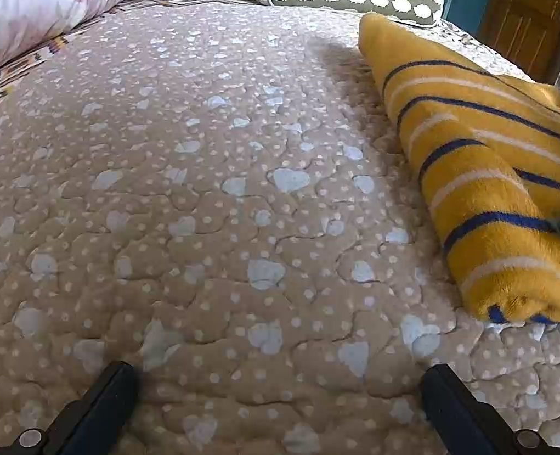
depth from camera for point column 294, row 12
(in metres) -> Point column 294, row 12 sits about 0.478 m away.
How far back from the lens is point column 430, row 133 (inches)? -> Roughly 6.3 in from the viewpoint.
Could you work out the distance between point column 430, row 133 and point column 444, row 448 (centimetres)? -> Just about 14.5 cm.
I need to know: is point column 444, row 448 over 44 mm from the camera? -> Yes.
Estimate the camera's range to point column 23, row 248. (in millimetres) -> Roughly 121 mm from the viewpoint.
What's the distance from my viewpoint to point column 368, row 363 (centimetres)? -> 10.4 cm or so.
